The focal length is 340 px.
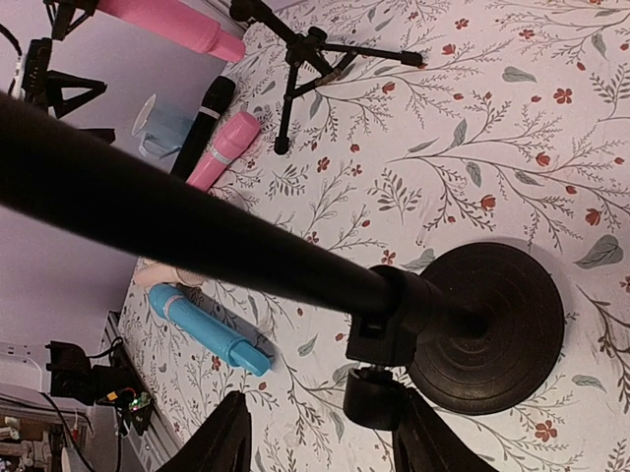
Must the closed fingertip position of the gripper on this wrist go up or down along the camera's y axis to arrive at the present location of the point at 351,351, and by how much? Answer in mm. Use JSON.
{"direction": "up", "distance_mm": 20}

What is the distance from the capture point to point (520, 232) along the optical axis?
0.647 feet

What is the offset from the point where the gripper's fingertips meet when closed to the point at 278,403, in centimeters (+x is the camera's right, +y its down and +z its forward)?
(-3.6, 10.4, 18.8)

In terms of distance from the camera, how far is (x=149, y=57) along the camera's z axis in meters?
0.57

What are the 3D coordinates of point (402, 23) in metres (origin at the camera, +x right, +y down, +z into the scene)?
(0.101, -0.247, 0.331)

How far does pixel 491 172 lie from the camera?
0.729ft

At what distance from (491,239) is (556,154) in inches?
3.15

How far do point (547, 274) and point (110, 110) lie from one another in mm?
715

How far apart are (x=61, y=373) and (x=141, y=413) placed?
0.14 meters

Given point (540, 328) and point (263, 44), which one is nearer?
point (540, 328)

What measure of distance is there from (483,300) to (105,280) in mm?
708

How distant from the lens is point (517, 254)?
184mm

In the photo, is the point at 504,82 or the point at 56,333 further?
the point at 56,333

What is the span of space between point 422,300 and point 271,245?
2.18 inches

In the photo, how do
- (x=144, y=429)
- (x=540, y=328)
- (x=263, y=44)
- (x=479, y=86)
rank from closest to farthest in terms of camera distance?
(x=540, y=328)
(x=479, y=86)
(x=144, y=429)
(x=263, y=44)

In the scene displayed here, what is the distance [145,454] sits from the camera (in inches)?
15.74

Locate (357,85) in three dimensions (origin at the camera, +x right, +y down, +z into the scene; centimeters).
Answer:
(4.6, -16.5, 34.4)

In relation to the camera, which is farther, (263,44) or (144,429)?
(263,44)

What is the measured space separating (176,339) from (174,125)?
0.34m

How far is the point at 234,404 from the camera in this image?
0.273ft

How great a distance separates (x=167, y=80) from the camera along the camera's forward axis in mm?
611

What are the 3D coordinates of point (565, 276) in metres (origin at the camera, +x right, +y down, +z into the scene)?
(0.156, 0.027, 0.169)

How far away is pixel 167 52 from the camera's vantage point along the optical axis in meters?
0.59

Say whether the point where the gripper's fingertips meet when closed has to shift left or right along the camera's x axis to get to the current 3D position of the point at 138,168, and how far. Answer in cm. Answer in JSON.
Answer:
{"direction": "left", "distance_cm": 2.4}

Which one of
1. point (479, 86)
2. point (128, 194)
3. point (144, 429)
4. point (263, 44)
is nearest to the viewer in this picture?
point (128, 194)

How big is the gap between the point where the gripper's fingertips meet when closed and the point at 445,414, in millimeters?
146

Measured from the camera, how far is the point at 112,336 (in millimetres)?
590
